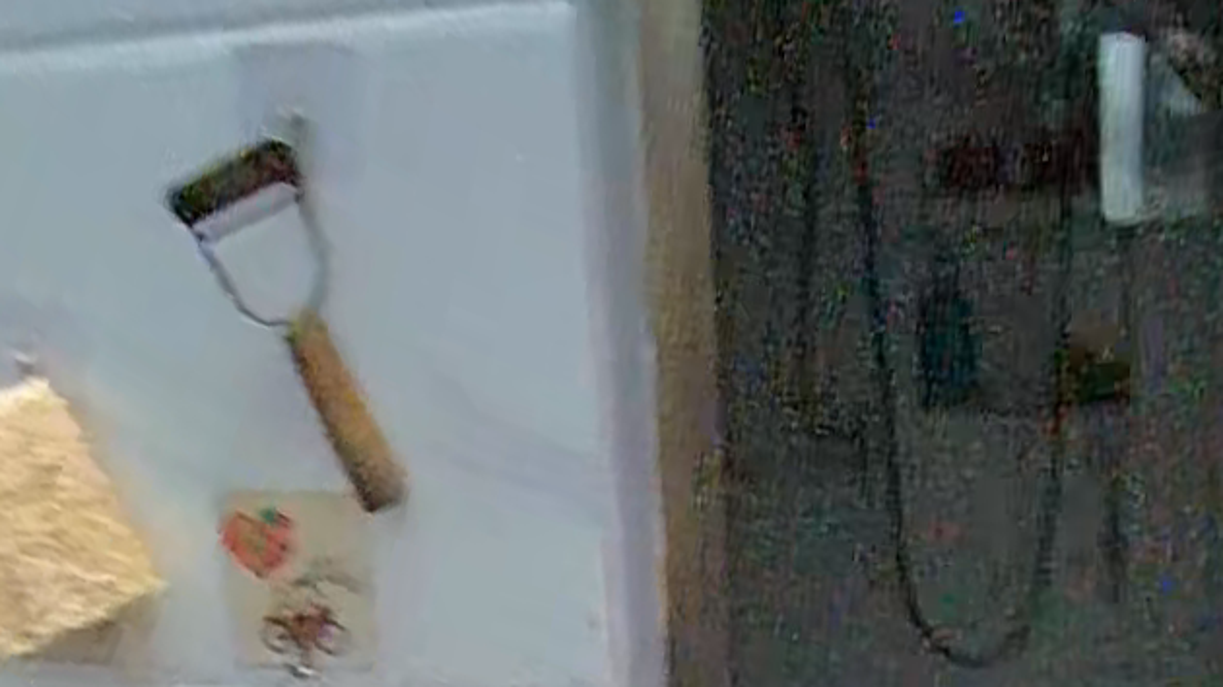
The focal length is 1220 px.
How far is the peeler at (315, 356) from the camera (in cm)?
51.5
